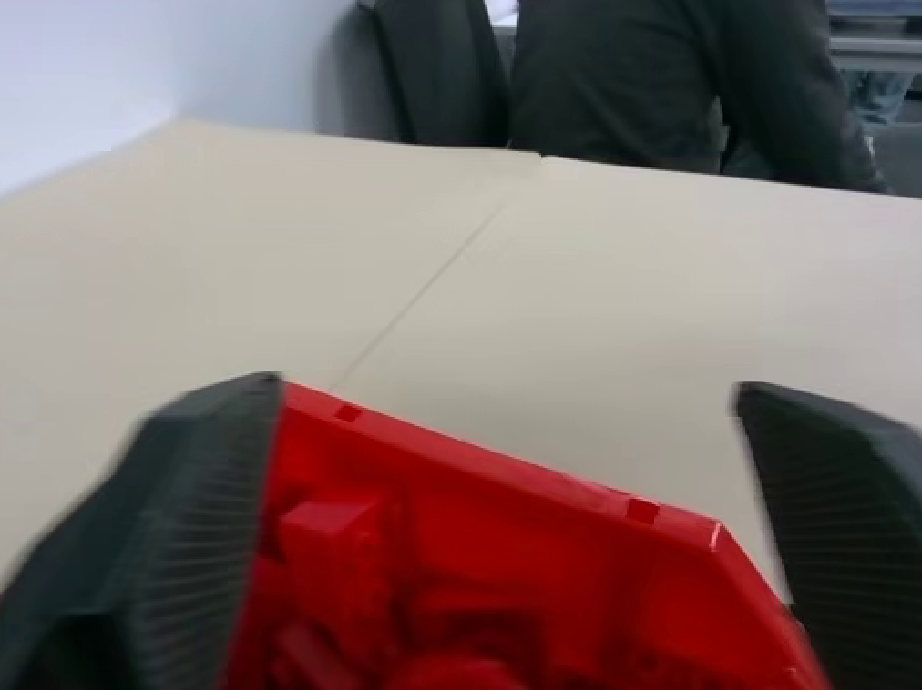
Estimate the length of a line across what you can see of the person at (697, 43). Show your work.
Physical span ≈ 36.9 cm
Edges: (518, 28), (830, 55)
Span in pixels = √((830 − 518)² + (55 − 28)²) = 313 px
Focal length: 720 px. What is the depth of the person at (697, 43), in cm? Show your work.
Distance from the camera = focal length × physical span ÷ span in pixels = 720 × 36.9 ÷ 313 = 84.9 cm
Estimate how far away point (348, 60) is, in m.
0.906
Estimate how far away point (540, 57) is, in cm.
88.9
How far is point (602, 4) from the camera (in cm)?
81.6
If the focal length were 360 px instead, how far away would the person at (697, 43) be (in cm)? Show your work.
Distance from the camera = focal length × physical span ÷ span in pixels = 360 × 36.9 ÷ 313 = 42.4 cm
